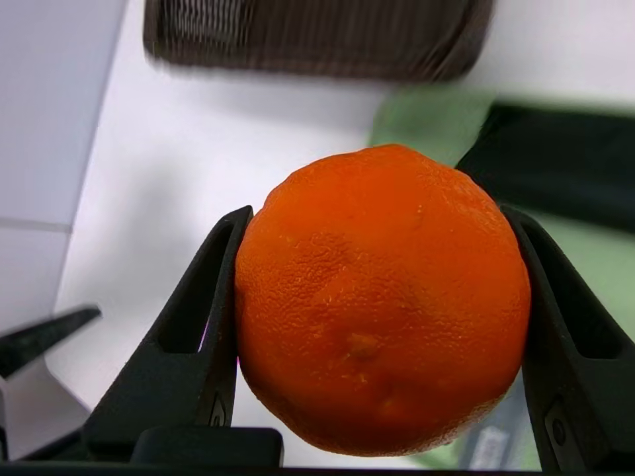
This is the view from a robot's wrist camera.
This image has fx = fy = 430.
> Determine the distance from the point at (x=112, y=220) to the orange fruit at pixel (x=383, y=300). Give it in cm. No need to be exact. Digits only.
55
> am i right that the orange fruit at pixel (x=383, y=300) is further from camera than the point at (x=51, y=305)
No.
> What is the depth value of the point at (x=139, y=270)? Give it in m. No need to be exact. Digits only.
0.52
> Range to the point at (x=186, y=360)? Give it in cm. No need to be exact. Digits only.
8
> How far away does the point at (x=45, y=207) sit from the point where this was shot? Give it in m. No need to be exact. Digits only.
0.57
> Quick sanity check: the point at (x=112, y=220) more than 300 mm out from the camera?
Yes.
